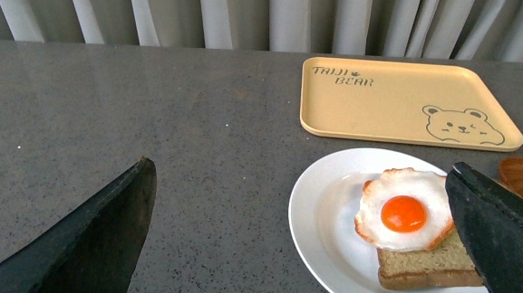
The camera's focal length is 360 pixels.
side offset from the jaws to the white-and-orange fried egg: Right: 5 inches
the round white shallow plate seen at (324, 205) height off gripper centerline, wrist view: Down: 9 inches
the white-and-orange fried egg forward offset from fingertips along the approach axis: 6 inches
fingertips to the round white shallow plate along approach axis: 8 inches
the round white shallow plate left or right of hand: Right
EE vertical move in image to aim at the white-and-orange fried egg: Down
